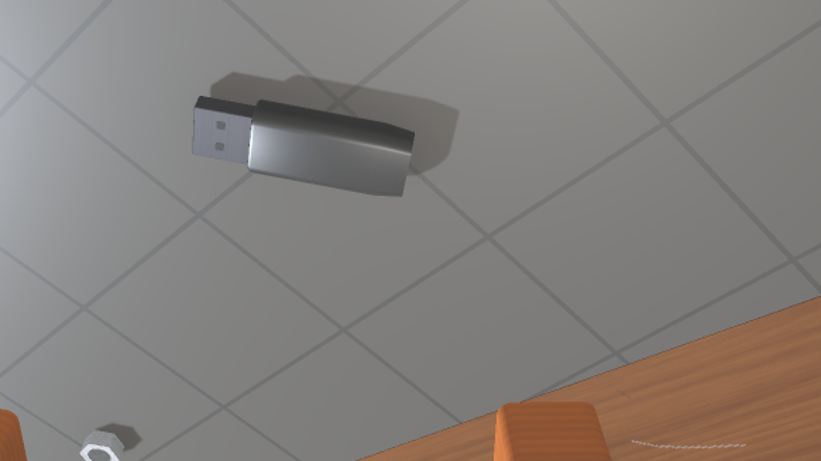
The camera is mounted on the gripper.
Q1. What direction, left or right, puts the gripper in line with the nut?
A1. left

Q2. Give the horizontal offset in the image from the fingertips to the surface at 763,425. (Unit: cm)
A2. right 11.0 cm

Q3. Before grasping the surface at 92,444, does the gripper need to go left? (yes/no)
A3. yes

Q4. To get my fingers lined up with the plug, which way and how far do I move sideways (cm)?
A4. right 0.1 cm

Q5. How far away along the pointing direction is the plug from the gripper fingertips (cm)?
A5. 10.4 cm

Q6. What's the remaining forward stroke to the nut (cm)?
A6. 13.3 cm

